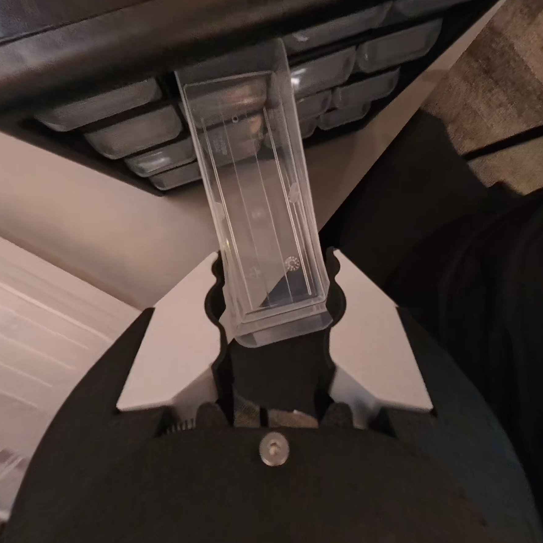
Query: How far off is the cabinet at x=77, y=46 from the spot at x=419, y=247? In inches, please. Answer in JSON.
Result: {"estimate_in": 14.6}
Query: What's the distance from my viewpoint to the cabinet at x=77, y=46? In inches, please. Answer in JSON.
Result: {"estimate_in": 3.6}
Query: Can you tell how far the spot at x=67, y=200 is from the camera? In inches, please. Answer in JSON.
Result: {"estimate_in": 11.6}
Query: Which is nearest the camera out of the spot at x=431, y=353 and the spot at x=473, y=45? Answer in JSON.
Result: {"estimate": "spot at x=431, y=353"}
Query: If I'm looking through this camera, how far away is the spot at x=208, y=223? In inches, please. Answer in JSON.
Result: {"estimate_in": 12.3}
